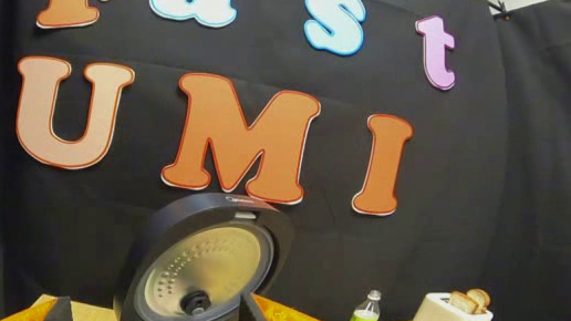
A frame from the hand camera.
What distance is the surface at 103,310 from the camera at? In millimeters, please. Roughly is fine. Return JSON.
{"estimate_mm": 737}
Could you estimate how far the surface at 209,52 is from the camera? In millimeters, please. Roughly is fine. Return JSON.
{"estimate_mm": 842}
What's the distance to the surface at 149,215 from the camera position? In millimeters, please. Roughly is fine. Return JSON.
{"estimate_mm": 801}
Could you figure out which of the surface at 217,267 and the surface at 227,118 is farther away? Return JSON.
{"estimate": "surface at 227,118"}
